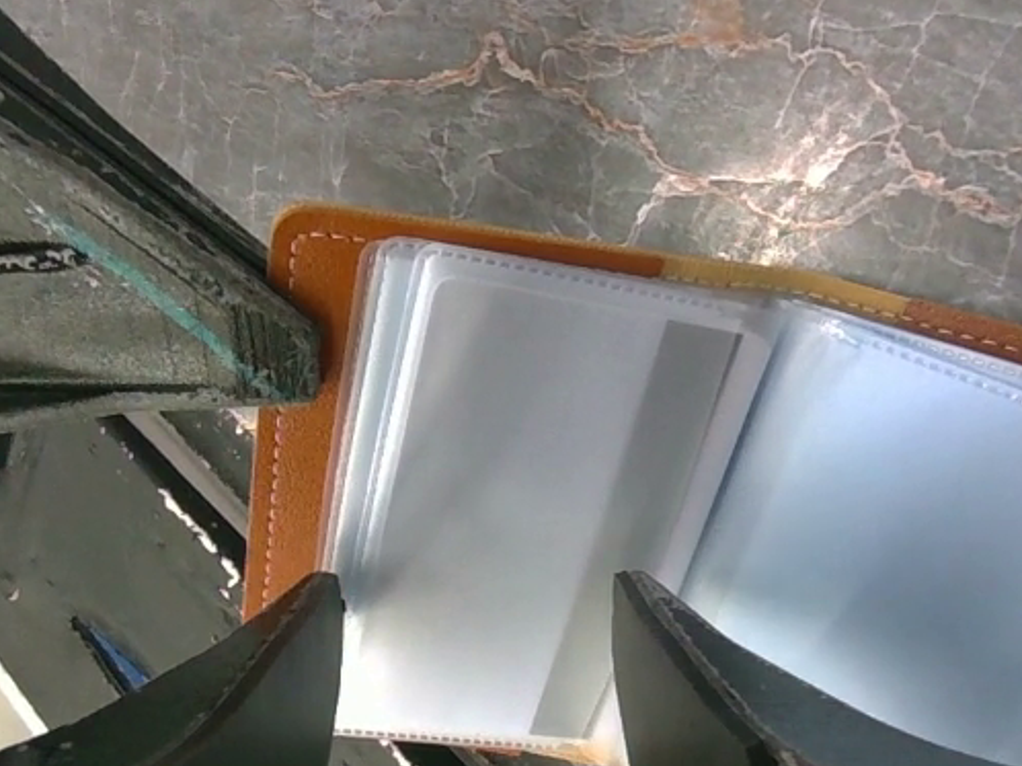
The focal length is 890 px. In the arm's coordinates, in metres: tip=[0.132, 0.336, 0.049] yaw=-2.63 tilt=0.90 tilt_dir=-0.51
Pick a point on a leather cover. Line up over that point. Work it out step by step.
Leather cover: at (323, 233)
Going straight down, the gripper lands at: (477, 589)
Error right in the picture ≈ -0.008 m
Error up in the picture ≈ 0.056 m
Picture right, in the arm's axes = (cos(yaw), sin(yaw)) = (cos(-2.63), sin(-2.63)) = (-0.872, -0.490)
Picture up, in the arm's axes = (-sin(yaw), cos(yaw)) = (0.490, -0.872)
Move = error right × picture right + error up × picture up = -0.008 × (-0.872, -0.490) + 0.056 × (0.490, -0.872) = (0.034, -0.045) m
Goal = tip + move = (0.132, 0.336) + (0.034, -0.045) = (0.166, 0.291) m
Length of the move = √(0.034² + (-0.045)²) = 0.056 m
Lined up already (within 0.02 m)? 0.056 ≥ 0.02, so no
